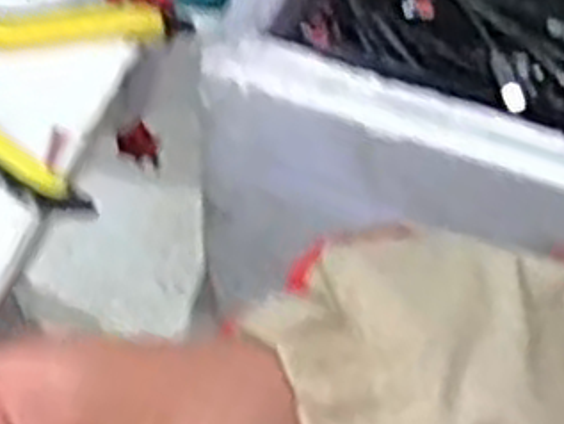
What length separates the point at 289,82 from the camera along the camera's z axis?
621mm

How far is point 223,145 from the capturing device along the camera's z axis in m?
0.662

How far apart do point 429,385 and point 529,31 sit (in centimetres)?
37.3

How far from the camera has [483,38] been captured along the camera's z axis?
64.4 cm

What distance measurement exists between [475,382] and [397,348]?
0.064 ft

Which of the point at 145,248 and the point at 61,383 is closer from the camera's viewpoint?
the point at 61,383

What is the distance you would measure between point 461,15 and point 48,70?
206 millimetres

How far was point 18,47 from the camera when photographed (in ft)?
1.968

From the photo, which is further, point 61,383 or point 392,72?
point 392,72

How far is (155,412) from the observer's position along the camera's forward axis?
28.4cm

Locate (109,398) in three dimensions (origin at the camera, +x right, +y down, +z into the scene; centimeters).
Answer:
(-3.8, 4.1, 28.4)

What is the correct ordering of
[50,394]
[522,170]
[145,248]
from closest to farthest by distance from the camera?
[50,394] < [522,170] < [145,248]

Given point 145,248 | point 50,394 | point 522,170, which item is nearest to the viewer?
point 50,394

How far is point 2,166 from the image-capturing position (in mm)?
550

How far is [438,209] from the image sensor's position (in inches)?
25.16

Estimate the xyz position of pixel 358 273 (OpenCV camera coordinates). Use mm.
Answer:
(19, 15, 323)

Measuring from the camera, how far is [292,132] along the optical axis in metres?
0.631

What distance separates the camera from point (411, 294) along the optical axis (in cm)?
31.8

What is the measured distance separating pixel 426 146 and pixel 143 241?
1.800 ft

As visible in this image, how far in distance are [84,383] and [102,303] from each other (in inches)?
33.39

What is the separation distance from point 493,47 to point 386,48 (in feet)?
0.167

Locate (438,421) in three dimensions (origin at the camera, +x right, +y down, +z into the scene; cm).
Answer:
(3.6, 4.8, 30.2)

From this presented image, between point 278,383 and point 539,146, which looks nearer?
point 278,383
